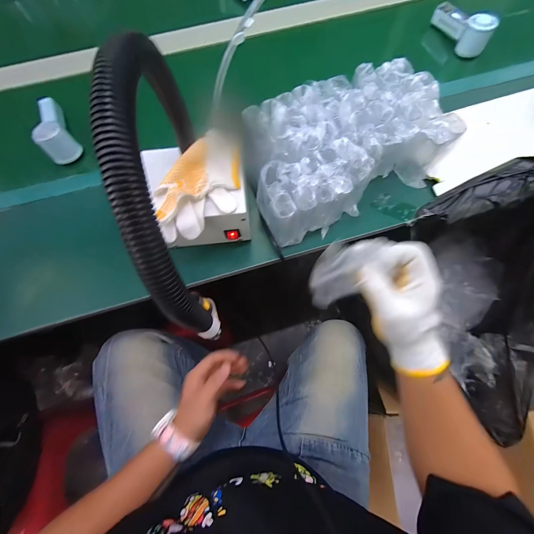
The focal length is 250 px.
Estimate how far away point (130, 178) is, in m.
0.245
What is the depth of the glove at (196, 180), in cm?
36.6
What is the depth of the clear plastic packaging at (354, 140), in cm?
44.8
